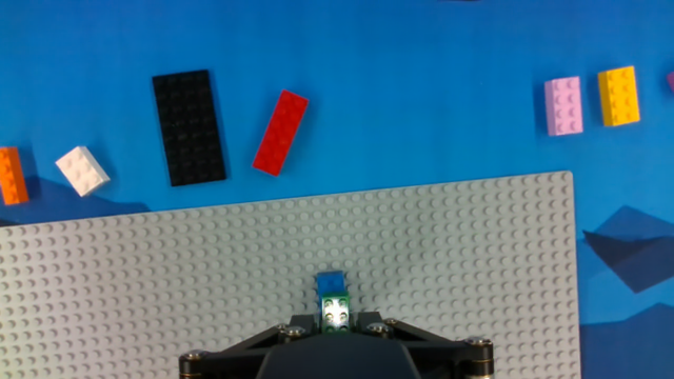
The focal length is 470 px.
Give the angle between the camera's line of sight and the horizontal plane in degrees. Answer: 85
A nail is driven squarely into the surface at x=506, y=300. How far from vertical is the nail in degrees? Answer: 5
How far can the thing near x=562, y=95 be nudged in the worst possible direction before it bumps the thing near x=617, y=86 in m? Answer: 0.014
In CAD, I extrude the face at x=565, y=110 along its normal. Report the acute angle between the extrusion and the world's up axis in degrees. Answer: 2
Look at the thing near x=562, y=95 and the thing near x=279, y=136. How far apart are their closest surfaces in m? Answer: 0.138
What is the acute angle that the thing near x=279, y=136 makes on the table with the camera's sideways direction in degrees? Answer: 67
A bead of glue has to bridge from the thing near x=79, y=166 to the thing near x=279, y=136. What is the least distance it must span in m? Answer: 0.084
